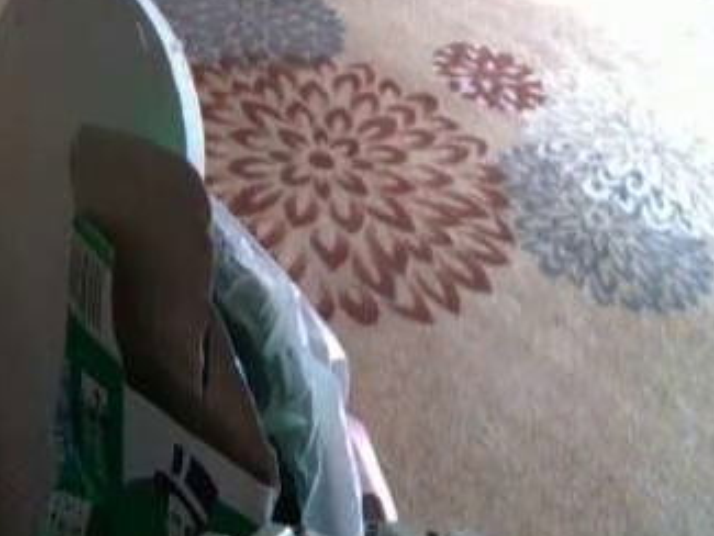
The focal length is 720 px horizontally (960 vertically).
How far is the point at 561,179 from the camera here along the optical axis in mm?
1133

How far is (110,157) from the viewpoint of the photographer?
0.580 ft

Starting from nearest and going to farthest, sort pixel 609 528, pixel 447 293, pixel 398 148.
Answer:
pixel 609 528, pixel 447 293, pixel 398 148

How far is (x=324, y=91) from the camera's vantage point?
1181 mm

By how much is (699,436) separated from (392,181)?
45.4cm

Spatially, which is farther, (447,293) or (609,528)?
(447,293)

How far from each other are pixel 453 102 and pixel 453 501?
2.200 ft

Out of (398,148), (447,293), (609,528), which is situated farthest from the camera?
(398,148)

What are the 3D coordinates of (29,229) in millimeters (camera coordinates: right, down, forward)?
(-92, -8, 193)

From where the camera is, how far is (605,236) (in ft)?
3.44

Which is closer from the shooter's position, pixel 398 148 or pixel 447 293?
pixel 447 293

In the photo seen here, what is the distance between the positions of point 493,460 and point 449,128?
1.775ft

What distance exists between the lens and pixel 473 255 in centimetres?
95.6

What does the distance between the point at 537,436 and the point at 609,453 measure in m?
0.08

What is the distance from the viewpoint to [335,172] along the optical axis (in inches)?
40.45

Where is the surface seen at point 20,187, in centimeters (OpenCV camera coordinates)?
(-9.5, -1.7, 19.3)

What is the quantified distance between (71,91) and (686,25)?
1765 millimetres

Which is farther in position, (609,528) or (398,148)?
(398,148)

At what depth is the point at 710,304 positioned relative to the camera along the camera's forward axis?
0.99m

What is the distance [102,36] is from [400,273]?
0.73 meters

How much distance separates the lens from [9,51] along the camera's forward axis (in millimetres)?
196

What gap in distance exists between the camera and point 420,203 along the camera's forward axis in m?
1.02

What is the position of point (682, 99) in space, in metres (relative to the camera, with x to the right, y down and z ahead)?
(0.604, -0.236, 1.410)
